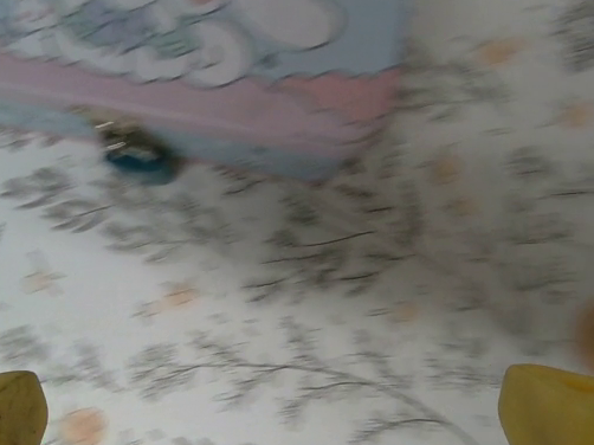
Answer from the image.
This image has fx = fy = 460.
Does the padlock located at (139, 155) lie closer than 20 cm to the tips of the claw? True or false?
true
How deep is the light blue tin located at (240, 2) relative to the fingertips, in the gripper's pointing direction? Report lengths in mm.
84 mm
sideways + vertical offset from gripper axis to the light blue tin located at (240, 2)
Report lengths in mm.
9 mm to the left and 71 mm up
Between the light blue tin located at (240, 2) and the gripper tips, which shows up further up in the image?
the light blue tin located at (240, 2)
